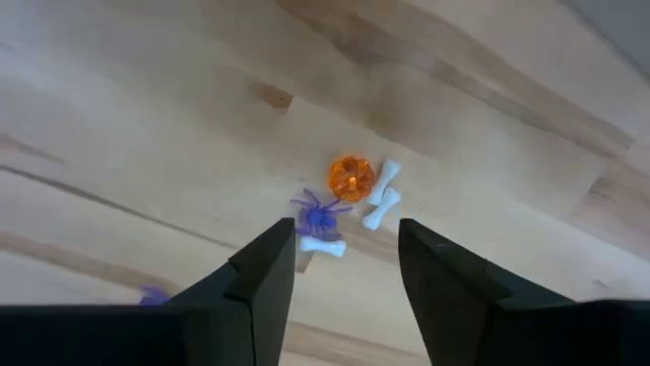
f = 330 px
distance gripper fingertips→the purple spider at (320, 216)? About 2.6 in
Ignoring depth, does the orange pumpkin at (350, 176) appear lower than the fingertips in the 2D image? No
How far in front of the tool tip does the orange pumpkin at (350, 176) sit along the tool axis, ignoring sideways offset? About 2.5 in
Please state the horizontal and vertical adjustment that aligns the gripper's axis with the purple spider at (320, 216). Left: 0.5 in and down: 0.9 in
